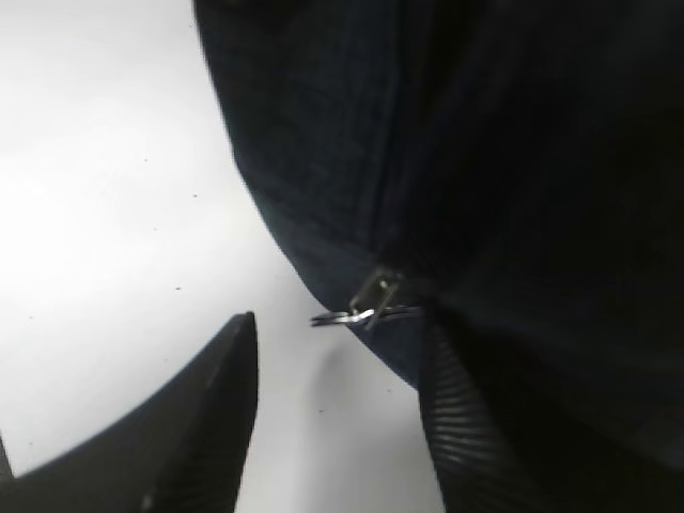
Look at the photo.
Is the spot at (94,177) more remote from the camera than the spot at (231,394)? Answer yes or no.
Yes.
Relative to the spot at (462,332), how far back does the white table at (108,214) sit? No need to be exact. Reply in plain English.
The distance from the camera to the white table at (108,214) minus the distance to the spot at (462,332) comes out to 11cm.
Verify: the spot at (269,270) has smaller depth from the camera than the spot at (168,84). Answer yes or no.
Yes.
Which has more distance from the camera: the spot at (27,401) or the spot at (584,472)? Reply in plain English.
Checking the spot at (584,472) against the spot at (27,401), the farther from the camera turns out to be the spot at (27,401).
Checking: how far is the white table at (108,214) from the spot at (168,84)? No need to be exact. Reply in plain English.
The Euclidean distance from the white table at (108,214) to the spot at (168,84) measures 7cm.
